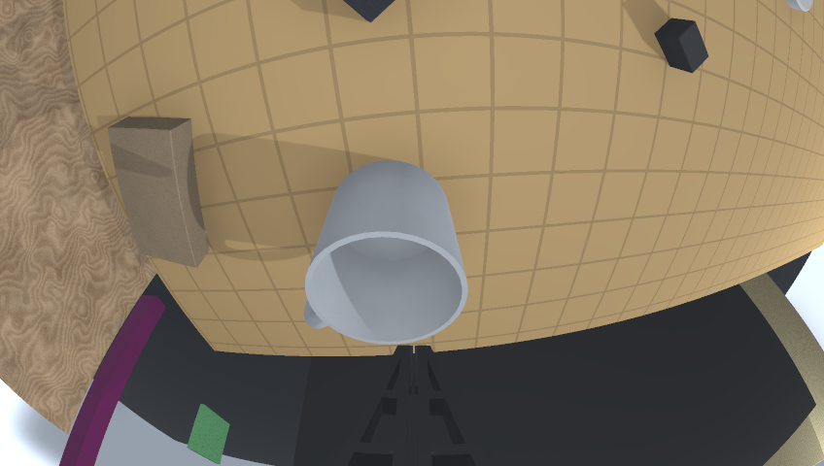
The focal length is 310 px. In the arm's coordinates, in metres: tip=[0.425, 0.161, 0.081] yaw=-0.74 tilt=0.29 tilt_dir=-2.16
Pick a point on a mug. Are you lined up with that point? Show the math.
Mug: pixel (384, 269)
Going straight down, the gripper lands at: (407, 193)
Offset right in the image ≈ -0.017 m
Offset up in the image ≈ -0.058 m
Image right, in the arm's axes = (cos(yaw), sin(yaw)) = (cos(-0.74), sin(-0.74)) = (0.738, -0.674)
Image up, in the arm's axes = (-sin(yaw), cos(yaw)) = (0.674, 0.738)
Move = offset right · image right + offset up · image up = -0.017 · (0.738, -0.674) + (-0.058) · (0.674, 0.738) = (-0.052, -0.031) m
New position = tip + move = (0.425, 0.161) + (-0.052, -0.031) = (0.373, 0.130) m
Distance to move = √((-0.052)² + (-0.031)²) = 0.061 m
Lined up (within 0.02 m)? 0.061 ≥ 0.02, so no
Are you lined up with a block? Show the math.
Block: pixel (682, 44)
Going straight down, the gripper lands at: (407, 193)
Offset right in the image ≈ 0.174 m
Offset up in the image ≈ 0.128 m
Image right, in the arm's axes = (cos(yaw), sin(yaw)) = (cos(-0.74), sin(-0.74)) = (0.738, -0.674)
Image up, in the arm's axes = (-sin(yaw), cos(yaw)) = (0.674, 0.738)
Move = offset right · image right + offset up · image up = 0.174 · (0.738, -0.674) + 0.128 · (0.674, 0.738) = (0.215, -0.023) m
New position = tip + move = (0.425, 0.161) + (0.215, -0.023) = (0.640, 0.138) m
Distance to move = √(0.215² + (-0.023)²) = 0.216 m
Lined up (within 0.02 m)? 0.216 ≥ 0.02, so no
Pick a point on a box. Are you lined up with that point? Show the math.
Box: pixel (160, 186)
Going straight down, the gripper lands at: (407, 193)
Offset right in the image ≈ -0.175 m
Offset up in the image ≈ 0.026 m
Image right, in the arm's axes = (cos(yaw), sin(yaw)) = (cos(-0.74), sin(-0.74)) = (0.738, -0.674)
Image up, in the arm's axes = (-sin(yaw), cos(yaw)) = (0.674, 0.738)
Move = offset right · image right + offset up · image up = -0.175 · (0.738, -0.674) + 0.026 · (0.674, 0.738) = (-0.112, 0.137) m
New position = tip + move = (0.425, 0.161) + (-0.112, 0.137) = (0.313, 0.298) m
Distance to move = √((-0.112)² + 0.137²) = 0.177 m
Lined up (within 0.02 m)? 0.177 ≥ 0.02, so no
